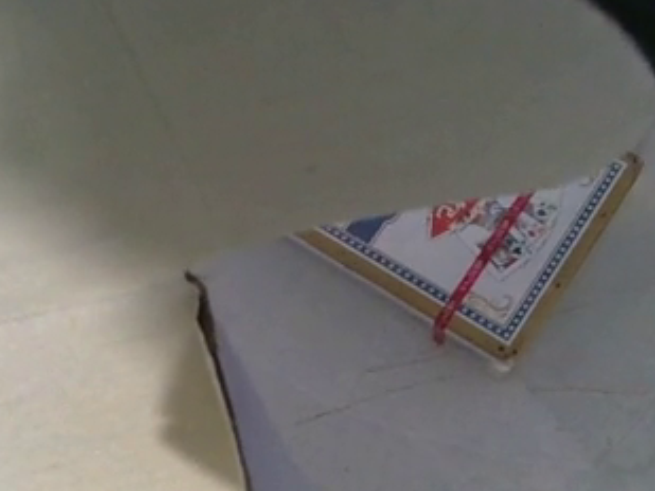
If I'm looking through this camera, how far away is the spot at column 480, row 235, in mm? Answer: Close to 196 millimeters.
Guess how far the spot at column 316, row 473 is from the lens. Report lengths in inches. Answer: It's roughly 7.9 inches from the lens.
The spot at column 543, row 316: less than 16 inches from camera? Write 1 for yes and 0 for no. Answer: 1
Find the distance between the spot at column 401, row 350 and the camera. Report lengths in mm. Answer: About 208 millimeters from the camera.
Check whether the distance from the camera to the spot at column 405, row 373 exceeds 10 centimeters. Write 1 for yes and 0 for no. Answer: 1
